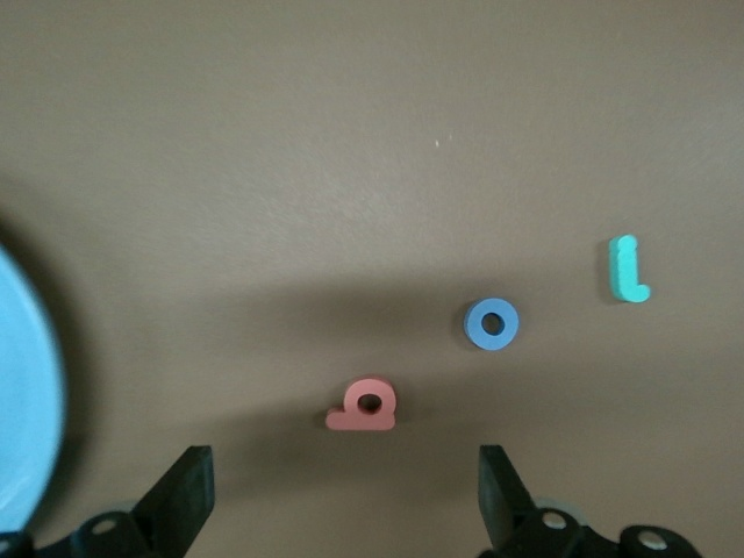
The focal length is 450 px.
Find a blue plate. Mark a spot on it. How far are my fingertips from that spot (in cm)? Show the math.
Where the fingertips would meet: pixel (347, 454), depth ≈ 16.4 cm
Blue plate: pixel (31, 386), depth ≈ 19.3 cm
Ahead = object depth - fingertip depth = 19.3 - 16.4 = 2.9 cm
Right of the fingertips ≈ -13.8 cm
Down from the fingertips ≈ -1.8 cm
Total distance = sqrt(ahead^2 + right^2 + down^2) = sqrt(2.9^2 + (-13.8)^2 + (-1.8)^2) = 14.2 cm
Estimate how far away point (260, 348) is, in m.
0.21
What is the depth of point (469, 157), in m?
0.22
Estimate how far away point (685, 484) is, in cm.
23.2
